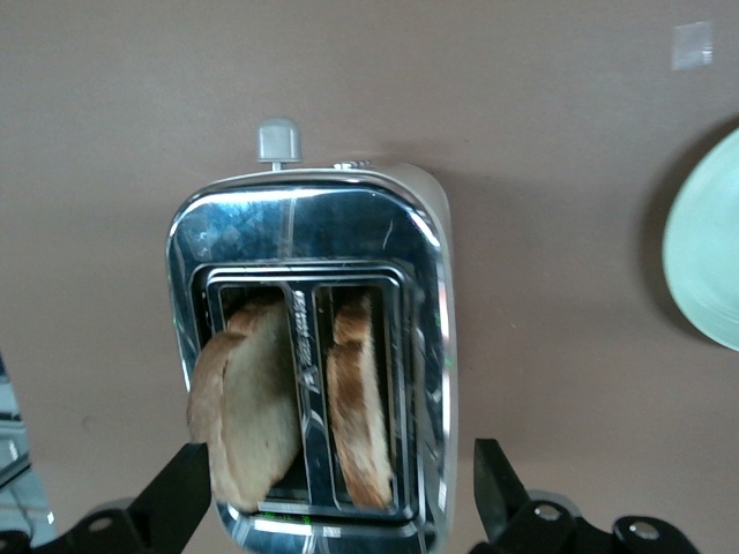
### If the wrist turned the camera away from the blue plate at (701, 231), would it be turning left or right?
left

### After spinning the image a half circle, would the blue plate at (701, 231) lie left or right of centre?
left

